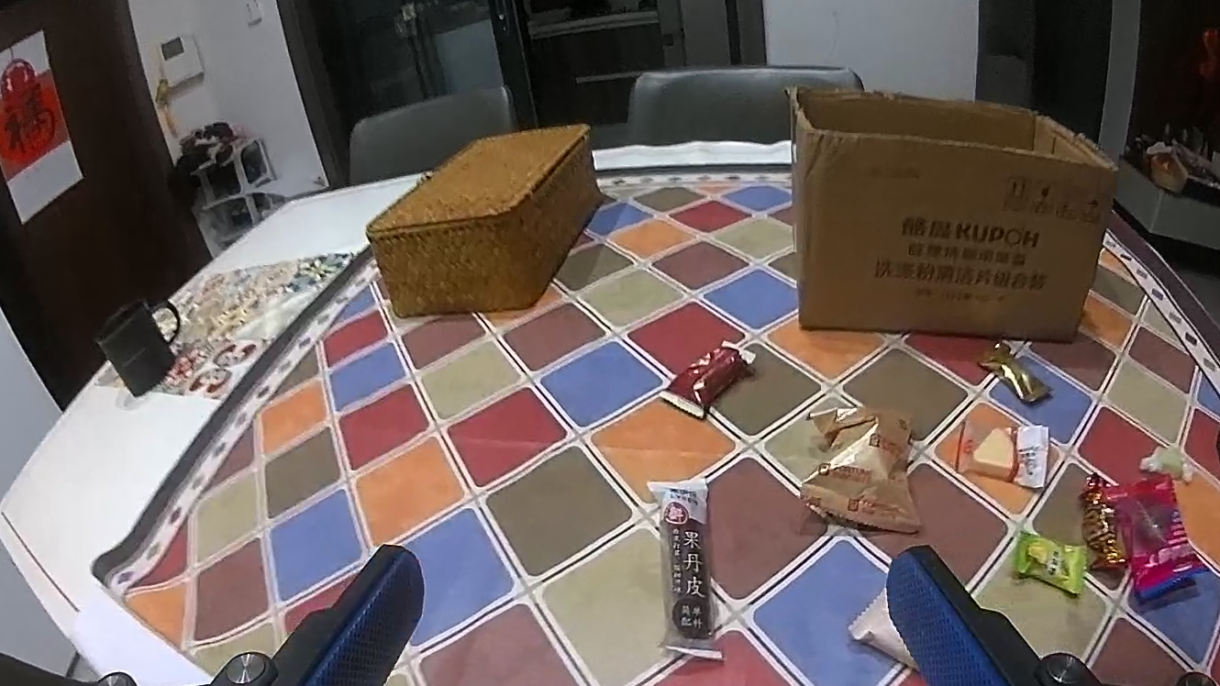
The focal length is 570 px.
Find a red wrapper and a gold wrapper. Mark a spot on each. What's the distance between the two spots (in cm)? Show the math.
Red wrapper: at (711, 378), depth ≈ 36.0 cm
Gold wrapper: at (1016, 373), depth ≈ 33.6 cm
Gap across the image ≈ 21.7 cm
Depth gap = 36.0 - 33.6 = 2.4 cm
Distance = √(gap across the image² + depth gap²) = √(21.7² + 2.4²) = 21.8 cm
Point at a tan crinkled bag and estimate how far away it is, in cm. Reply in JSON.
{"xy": [862, 477], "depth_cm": 26.9}
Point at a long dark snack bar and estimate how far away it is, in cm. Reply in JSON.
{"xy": [688, 569], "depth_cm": 25.7}
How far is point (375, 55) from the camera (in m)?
1.53
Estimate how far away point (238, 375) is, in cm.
47.8
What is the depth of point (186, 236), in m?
1.59
